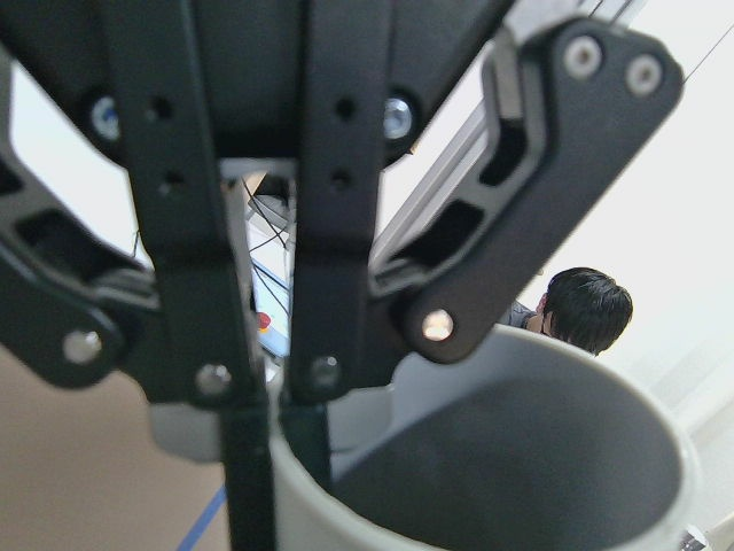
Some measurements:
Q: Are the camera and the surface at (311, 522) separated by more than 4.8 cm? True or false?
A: true
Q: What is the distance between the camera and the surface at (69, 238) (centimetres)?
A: approx. 8.4 cm
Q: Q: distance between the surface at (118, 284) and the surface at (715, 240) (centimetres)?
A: approx. 269.0 cm
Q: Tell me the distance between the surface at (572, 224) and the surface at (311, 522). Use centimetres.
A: approx. 5.7 cm
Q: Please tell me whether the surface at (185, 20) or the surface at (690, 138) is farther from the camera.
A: the surface at (690, 138)
